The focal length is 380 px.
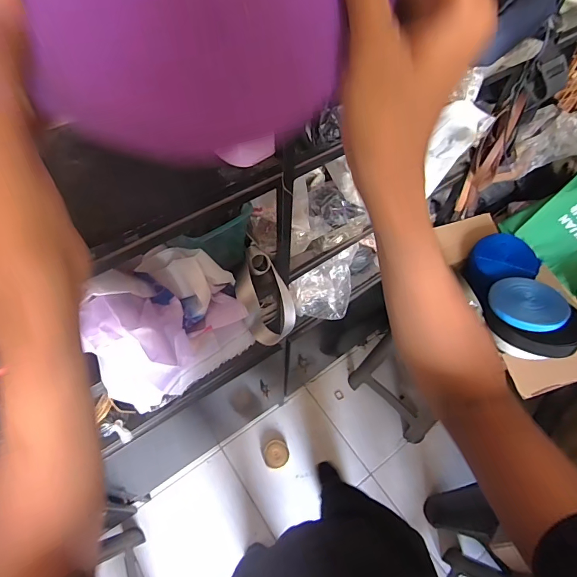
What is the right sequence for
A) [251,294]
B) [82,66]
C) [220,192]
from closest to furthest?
[82,66], [220,192], [251,294]

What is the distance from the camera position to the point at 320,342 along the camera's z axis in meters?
1.571

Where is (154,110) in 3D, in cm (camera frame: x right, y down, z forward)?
(-5.7, -7.6, 16.3)

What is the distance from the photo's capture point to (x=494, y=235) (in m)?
1.110

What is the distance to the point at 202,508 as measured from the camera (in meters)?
1.351

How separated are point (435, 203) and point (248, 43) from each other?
1052 millimetres

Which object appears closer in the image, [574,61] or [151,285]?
[151,285]

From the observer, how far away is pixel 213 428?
1.455 meters

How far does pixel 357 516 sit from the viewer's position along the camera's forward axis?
60.6 centimetres

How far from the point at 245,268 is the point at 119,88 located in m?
0.555

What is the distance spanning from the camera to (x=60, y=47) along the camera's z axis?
14.5cm

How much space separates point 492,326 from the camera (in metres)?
0.907

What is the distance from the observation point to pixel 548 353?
2.848ft

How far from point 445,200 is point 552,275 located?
387 mm

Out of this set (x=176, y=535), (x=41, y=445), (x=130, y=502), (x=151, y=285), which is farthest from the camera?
(x=176, y=535)

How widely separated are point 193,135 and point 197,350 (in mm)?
573

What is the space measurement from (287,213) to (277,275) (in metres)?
0.150

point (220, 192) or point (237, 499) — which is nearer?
point (220, 192)

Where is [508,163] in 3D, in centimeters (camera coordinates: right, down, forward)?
(54.5, -31.0, 94.1)

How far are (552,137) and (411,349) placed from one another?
91.0 cm

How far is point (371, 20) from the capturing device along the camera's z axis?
163 millimetres

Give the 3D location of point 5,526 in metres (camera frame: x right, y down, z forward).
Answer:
(-0.164, 0.138, 0.220)

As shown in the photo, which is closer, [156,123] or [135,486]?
[156,123]
